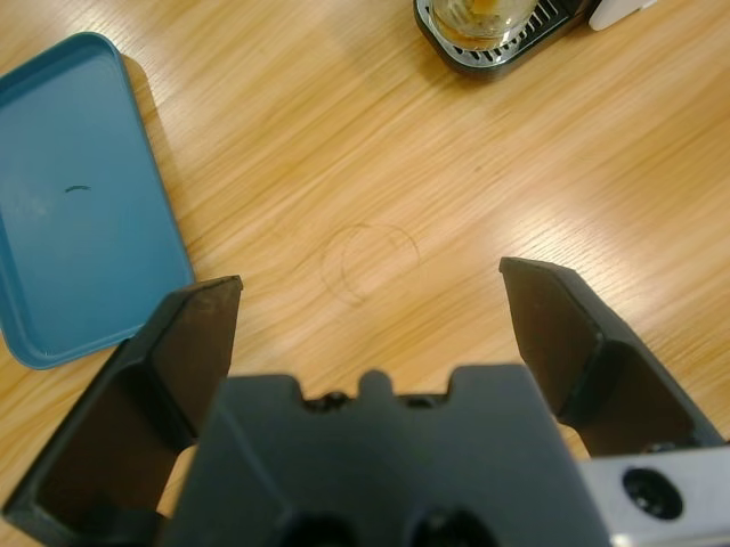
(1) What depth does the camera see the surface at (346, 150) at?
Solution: About 24.1 centimeters.
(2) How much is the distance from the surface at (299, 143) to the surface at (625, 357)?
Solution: About 23.7 centimeters.
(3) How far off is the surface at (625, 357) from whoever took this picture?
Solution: About 7.1 centimeters.
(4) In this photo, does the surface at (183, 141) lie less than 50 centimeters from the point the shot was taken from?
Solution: Yes.
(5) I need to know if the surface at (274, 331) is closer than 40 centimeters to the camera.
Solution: Yes.
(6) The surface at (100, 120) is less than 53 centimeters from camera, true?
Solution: Yes.
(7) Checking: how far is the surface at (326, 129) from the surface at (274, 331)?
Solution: About 15.1 centimeters.
